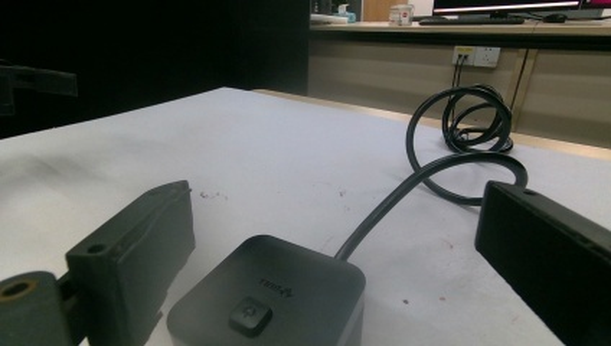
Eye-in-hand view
**Please tell me the depth of the point at (376, 170) as seen from the camera. Round it. Spell it out.**
Thirty-three centimetres.

**How far away does the black box sit from the point where this was shot? Round it. Spell it out.**
Eleven centimetres.

